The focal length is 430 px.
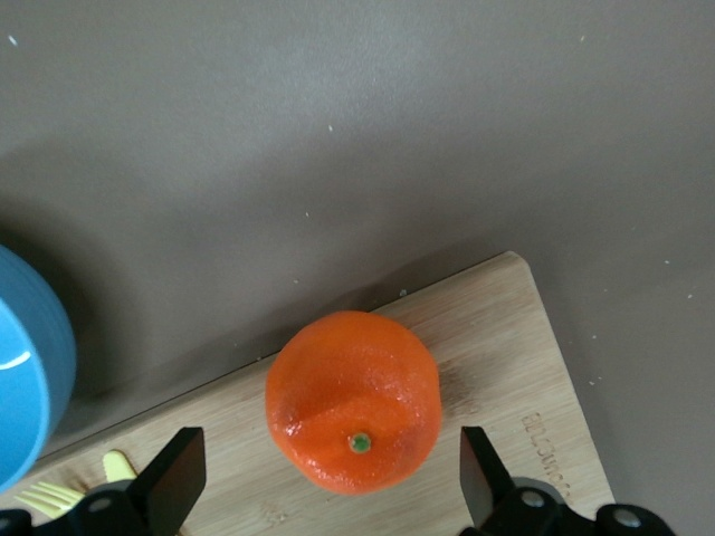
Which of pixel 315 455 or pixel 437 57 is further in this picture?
pixel 437 57

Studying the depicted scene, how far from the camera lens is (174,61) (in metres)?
0.186

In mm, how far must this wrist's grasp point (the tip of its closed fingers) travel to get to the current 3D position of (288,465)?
85

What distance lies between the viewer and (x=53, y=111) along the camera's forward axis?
19.0cm

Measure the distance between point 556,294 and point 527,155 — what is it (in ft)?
0.239

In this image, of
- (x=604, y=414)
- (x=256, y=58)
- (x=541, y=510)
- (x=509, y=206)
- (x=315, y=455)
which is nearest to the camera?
(x=541, y=510)

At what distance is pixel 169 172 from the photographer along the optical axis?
200 mm

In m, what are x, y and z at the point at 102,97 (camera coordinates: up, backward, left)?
(0.077, -0.189, 0.114)

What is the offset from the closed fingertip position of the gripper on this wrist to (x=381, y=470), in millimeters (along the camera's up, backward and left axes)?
(-13, 0, -18)

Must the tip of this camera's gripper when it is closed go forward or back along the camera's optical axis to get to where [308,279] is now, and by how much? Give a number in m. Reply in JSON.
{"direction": "forward", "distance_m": 0.053}

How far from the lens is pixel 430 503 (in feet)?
0.796

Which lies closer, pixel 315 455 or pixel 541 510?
pixel 541 510

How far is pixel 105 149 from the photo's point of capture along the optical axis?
0.195 metres

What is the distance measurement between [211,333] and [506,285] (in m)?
0.150

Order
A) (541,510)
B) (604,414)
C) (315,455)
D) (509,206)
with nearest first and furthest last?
(541,510) → (315,455) → (509,206) → (604,414)

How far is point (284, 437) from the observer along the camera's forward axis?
0.545ft

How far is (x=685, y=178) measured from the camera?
0.207 metres

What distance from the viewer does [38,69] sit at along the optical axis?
185 millimetres

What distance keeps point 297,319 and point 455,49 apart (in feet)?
0.481

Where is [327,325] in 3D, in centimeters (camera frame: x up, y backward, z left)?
(-2.2, -17.7, 1.4)

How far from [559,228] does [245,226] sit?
15.3cm

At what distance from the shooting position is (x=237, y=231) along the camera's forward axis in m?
0.209

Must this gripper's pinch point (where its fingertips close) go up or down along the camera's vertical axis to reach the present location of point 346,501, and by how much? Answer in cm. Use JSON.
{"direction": "down", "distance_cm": 6.6}

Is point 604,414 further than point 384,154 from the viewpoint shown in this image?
Yes

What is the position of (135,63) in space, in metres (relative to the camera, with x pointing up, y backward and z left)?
(0.091, -0.186, 0.098)

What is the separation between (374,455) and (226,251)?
117mm

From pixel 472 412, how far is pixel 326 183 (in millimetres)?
138
